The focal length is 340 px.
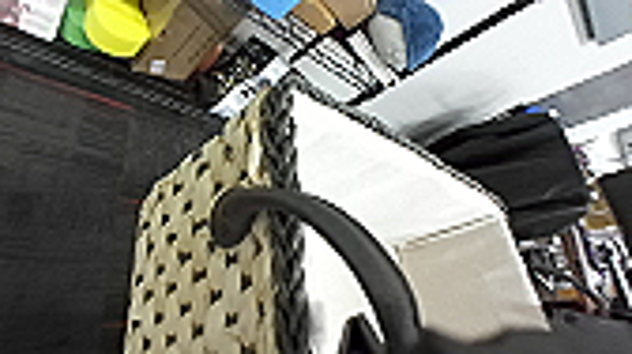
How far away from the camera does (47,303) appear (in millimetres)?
723

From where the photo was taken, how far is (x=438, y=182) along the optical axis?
36.1 cm

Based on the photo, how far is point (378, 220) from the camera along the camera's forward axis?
42.1 centimetres

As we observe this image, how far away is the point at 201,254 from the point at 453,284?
35.2 centimetres

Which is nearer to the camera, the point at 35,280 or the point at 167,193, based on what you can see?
the point at 167,193

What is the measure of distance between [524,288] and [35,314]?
35.55 inches

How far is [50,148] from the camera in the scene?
819mm

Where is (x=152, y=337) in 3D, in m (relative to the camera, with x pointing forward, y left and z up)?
(0.224, 0.106, -0.101)

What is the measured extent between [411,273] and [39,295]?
2.529 ft

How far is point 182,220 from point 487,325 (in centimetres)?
37.8

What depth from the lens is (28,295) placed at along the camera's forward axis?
2.308 feet

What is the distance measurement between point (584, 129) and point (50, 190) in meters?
1.512

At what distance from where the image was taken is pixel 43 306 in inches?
28.23

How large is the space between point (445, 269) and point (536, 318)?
10.9 cm

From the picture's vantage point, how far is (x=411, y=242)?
1.611ft

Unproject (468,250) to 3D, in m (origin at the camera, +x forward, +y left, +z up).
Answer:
(0.438, -0.204, -0.084)

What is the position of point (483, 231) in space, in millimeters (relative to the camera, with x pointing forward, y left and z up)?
(437, -223, -59)

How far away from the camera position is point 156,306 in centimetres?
22.9

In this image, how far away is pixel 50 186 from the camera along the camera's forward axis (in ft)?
2.609
